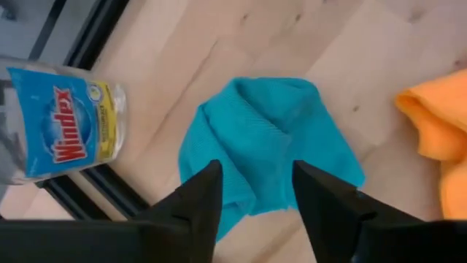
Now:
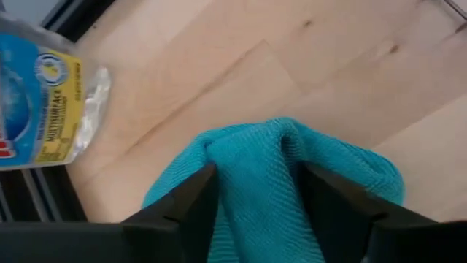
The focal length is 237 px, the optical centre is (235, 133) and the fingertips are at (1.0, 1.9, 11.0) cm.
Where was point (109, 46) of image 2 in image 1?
[117, 69]
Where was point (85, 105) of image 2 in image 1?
[116, 113]
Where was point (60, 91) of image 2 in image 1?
[102, 106]
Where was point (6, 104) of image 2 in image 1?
[79, 120]
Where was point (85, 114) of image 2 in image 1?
[118, 119]
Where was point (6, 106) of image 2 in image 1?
[79, 121]
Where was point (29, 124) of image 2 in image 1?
[91, 131]
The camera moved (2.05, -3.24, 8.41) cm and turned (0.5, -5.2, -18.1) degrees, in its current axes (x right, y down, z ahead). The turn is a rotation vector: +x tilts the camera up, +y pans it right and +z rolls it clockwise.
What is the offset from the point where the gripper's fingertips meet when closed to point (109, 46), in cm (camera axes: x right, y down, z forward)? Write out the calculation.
Match in image 1: (117, 69)
Lens distortion: small
Corrected for the turn = (117, 69) rotated by (-0.5, 5.2, 18.1) degrees = (167, 44)
Shift in x = 167 − 109 = 58 px
Pixels from centre = 167 − 235 = -68 px
Depth = (focal length × move right − pixels from centre × move ahead) / shift = (237 × 2.05 − (-68) × 8.41) / 58 = (485.85 − (-571.88)) / 58 = 1057.73 / 58 = 18.2 cm
Right of the camera = (x − centre x) × depth / focal length = (109 − 235) × 18.2 / 237 = -9.7 cm
Down from the camera = (y − centre y) × depth / focal length = (46 − 133) × 18.2 / 237 = -6.7 cm
From the fingertips = (right, down, depth) − fingertips = (-9.7, -6.7, 18.2) − (1.0, 1.9, 11.0) = (-10.7, -8.6, 7.2) cm
Between the fingers? no
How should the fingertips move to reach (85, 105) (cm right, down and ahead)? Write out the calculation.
Match in image 1: (116, 113)
Lens distortion: small
Corrected for the turn = (116, 113) rotated by (-0.5, 5.2, 18.1) degrees = (153, 84)
Shift in x = 153 − 85 = 68 px
Pixels from centre = 153 − 235 = -82 px
Depth = (focal length × move right − pixels from centre × move ahead) / shift = (237 × 2.05 − (-82) × 8.41) / 68 = (485.85 − (-689.62)) / 68 = 1175.47 / 68 = 17.3 cm
Right of the camera = (x − centre x) × depth / focal length = (85 − 235) × 17.3 / 237 = -10.9 cm
Down from the camera = (y − centre y) × depth / focal length = (105 − 133) × 17.3 / 237 = -2.0 cm
From the fingertips = (right, down, depth) − fingertips = (-10.9, -2.0, 17.3) − (1.0, 1.9, 11.0) = (-11.9, -3.9, 6.3) cm
Between the fingers? no
